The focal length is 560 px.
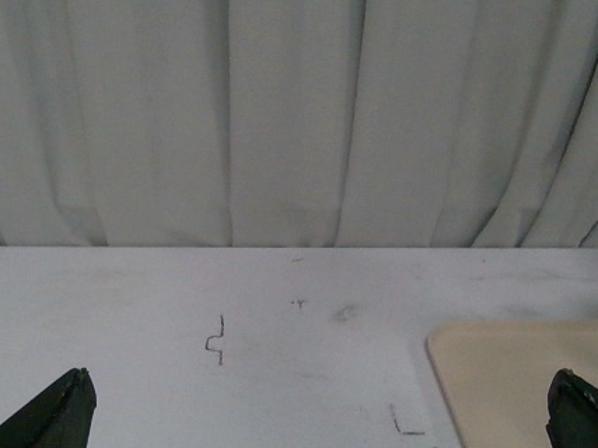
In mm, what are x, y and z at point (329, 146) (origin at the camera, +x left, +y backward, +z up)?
(-29, -562, 76)

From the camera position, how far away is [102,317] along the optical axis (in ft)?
1.714

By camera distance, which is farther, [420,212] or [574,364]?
[420,212]

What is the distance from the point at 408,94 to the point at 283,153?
0.130 m

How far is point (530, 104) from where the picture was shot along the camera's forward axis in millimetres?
568

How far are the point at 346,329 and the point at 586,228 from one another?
0.325 metres

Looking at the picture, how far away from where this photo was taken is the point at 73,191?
1.897 feet

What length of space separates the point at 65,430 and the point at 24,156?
1.720ft

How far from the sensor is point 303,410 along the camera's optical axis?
0.430 m

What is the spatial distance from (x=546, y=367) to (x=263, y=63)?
362mm

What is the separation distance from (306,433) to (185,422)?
0.092 m

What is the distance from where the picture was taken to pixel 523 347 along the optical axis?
1.666ft

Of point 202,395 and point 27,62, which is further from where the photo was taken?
point 27,62

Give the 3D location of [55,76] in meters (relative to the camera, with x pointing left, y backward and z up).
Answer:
(0.227, -0.511, 0.138)

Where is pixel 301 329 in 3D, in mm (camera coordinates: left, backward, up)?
(-2, -518, -99)

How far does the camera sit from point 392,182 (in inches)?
23.28

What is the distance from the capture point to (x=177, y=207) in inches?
23.42

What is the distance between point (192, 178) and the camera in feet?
1.885

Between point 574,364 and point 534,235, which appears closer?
point 574,364

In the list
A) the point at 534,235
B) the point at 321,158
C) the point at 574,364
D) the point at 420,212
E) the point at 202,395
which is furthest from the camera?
the point at 534,235

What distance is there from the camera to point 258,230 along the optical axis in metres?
0.623

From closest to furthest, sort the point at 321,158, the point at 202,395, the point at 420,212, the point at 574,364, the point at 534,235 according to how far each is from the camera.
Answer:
the point at 202,395, the point at 574,364, the point at 321,158, the point at 420,212, the point at 534,235

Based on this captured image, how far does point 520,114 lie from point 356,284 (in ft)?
0.770
